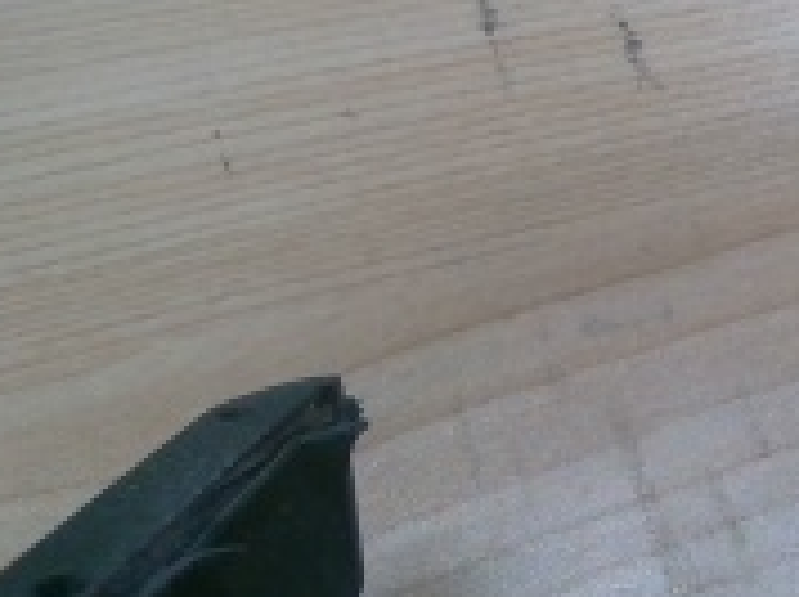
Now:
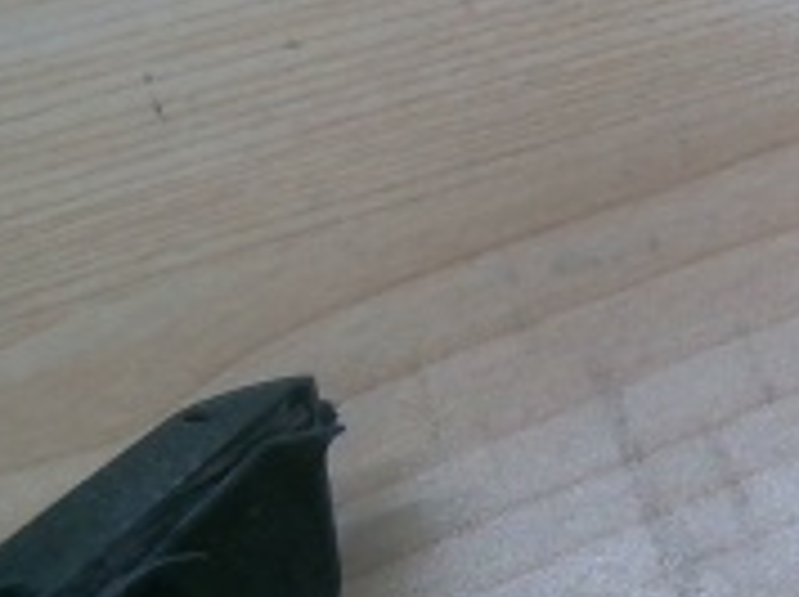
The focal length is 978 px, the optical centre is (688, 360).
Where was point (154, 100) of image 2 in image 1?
[224, 156]
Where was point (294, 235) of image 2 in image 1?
[350, 286]
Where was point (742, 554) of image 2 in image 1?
[739, 585]
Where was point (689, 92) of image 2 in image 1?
[701, 179]
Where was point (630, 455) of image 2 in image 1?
[645, 496]
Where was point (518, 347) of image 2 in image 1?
[549, 397]
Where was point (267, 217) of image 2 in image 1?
[326, 269]
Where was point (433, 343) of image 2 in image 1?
[474, 389]
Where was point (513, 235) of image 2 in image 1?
[546, 297]
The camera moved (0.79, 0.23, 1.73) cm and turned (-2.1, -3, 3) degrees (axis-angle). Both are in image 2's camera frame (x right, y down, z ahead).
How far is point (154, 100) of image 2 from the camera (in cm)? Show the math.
In image 1: (224, 156)
Lens distortion: small
Without the rotation = (224, 156) rotated by (2.1, 3, -3) degrees = (271, 146)
Shift in x = 271 - 154 = 117 px
Pixels from centre = 271 - 688 = -417 px
Depth = (focal length * move right - pixels from centre * move ahead) / shift = (978 * 0.79 - (-417) * 1.73) / 117 = (772.62 - (-721.41)) / 117 = 1494.03 / 117 = 12.8 cm
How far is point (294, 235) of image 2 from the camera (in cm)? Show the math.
In image 1: (350, 286)
Lens distortion: small
Without the rotation = (350, 286) rotated by (2.1, 3, -3) degrees = (401, 268)
Shift in x = 401 - 294 = 107 px
Pixels from centre = 401 - 688 = -287 px
Depth = (focal length * move right - pixels from centre * move ahead) / shift = (978 * 0.79 - (-287) * 1.73) / 107 = (772.62 - (-496.51)) / 107 = 1269.13 / 107 = 11.9 cm
